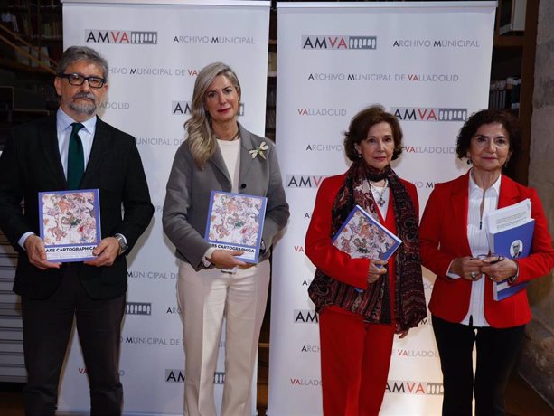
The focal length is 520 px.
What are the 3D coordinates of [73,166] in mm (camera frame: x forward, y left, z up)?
(2209, 865, 175)

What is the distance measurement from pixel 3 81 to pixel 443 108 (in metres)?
4.96

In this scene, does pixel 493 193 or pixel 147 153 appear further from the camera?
pixel 147 153

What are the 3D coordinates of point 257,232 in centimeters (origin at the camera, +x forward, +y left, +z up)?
(238, 9, -11)

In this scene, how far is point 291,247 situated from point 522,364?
217 cm

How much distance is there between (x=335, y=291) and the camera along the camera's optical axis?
230 cm

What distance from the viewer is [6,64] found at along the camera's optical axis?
6.30 metres

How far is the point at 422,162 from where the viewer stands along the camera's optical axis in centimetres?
315

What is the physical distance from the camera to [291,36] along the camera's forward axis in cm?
309

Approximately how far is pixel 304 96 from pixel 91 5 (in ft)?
4.46

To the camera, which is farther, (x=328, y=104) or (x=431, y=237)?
(x=328, y=104)

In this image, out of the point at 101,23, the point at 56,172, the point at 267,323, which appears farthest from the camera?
the point at 267,323

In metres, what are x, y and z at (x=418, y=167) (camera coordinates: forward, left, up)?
(3.14, -0.85, 0.24)

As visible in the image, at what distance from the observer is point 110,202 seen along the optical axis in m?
2.27

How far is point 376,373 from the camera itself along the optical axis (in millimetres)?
2317

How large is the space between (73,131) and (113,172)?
0.24 meters

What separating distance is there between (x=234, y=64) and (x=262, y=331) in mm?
2820

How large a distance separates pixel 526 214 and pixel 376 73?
131 cm

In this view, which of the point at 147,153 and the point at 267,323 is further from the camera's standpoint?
the point at 267,323

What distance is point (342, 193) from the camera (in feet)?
7.61

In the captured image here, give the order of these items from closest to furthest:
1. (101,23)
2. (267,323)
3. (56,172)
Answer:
(56,172)
(101,23)
(267,323)

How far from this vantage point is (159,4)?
120 inches

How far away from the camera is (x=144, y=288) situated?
3.21 metres
